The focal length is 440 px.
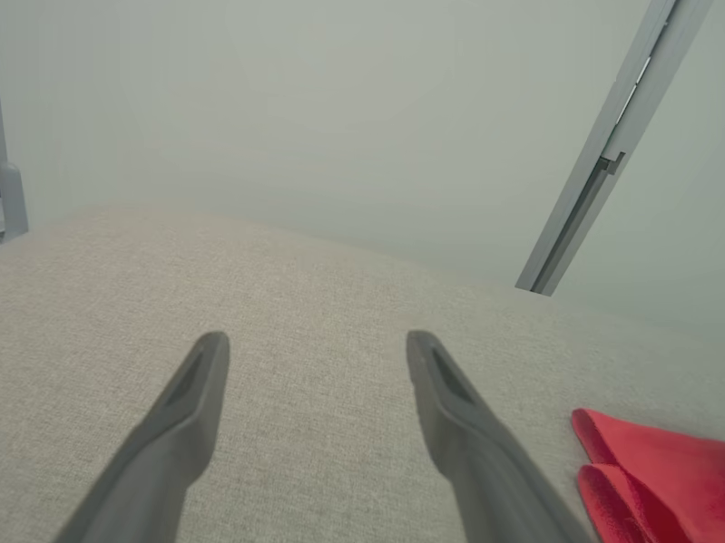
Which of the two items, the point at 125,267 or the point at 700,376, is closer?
the point at 125,267

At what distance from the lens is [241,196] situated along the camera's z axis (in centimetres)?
76.4

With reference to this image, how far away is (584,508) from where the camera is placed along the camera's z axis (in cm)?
22.6

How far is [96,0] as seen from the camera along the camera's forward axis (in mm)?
655

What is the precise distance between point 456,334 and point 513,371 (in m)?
0.049

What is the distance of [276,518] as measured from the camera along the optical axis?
18.5 centimetres

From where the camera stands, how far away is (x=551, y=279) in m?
0.799

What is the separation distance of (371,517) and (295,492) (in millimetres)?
37

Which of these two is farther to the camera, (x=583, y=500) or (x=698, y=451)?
(x=698, y=451)

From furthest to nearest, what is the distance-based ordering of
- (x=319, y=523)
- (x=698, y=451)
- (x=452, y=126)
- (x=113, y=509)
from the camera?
1. (x=452, y=126)
2. (x=698, y=451)
3. (x=319, y=523)
4. (x=113, y=509)

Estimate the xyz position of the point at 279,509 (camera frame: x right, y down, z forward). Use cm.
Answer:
(-3.7, 10.7, 18.9)

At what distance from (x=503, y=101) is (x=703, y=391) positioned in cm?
46.9

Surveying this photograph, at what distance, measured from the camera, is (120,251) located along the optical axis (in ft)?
1.176

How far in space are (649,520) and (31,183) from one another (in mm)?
986

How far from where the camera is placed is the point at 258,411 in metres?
0.234

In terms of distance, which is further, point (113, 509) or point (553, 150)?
point (553, 150)

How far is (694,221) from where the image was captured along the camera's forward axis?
2.409 feet

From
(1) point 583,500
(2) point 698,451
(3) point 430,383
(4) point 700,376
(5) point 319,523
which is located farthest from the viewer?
(4) point 700,376

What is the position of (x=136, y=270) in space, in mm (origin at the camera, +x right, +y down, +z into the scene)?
(-175, -1, 334)

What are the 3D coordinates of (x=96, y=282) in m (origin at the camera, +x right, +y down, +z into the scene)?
(-0.193, 0.008, 0.309)

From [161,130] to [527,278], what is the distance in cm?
66.3

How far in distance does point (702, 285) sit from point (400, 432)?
0.761 m

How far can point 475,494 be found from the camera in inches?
2.64
